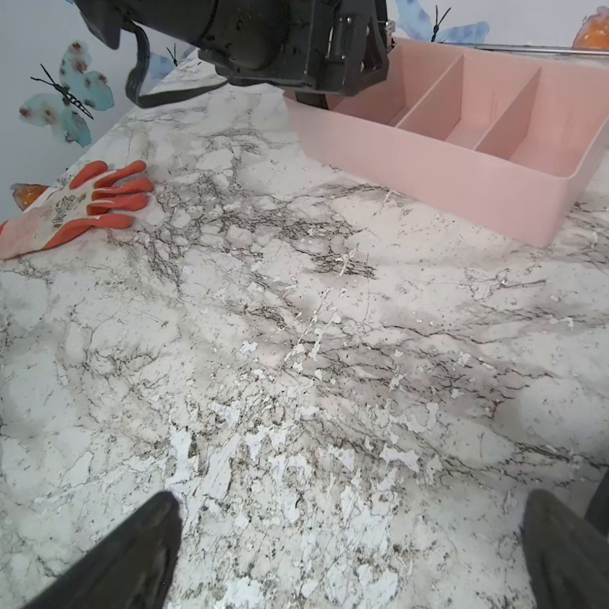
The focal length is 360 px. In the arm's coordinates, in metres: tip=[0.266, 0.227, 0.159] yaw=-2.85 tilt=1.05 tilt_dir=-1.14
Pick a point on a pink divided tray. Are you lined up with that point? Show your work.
Pink divided tray: pixel (467, 133)
Where the gripper would land, going straight down: (398, 536)
Gap right in the picture ≈ 0.099 m
Gap up in the picture ≈ 0.340 m
Picture right, in the arm's axes = (cos(yaw), sin(yaw)) = (cos(-2.85), sin(-2.85)) = (-0.958, -0.287)
Picture up, in the arm's axes = (-sin(yaw), cos(yaw)) = (0.287, -0.958)
Move = gap right × picture right + gap up × picture up = 0.099 × (-0.958, -0.287) + 0.340 × (0.287, -0.958) = (0.003, -0.354) m
Goal = tip + move = (0.266, 0.227) + (0.003, -0.354) = (0.269, -0.127) m
Distance to move = √(0.003² + (-0.354)²) = 0.354 m
Lined up (within 0.02 m)? 0.354 ≥ 0.02, so no
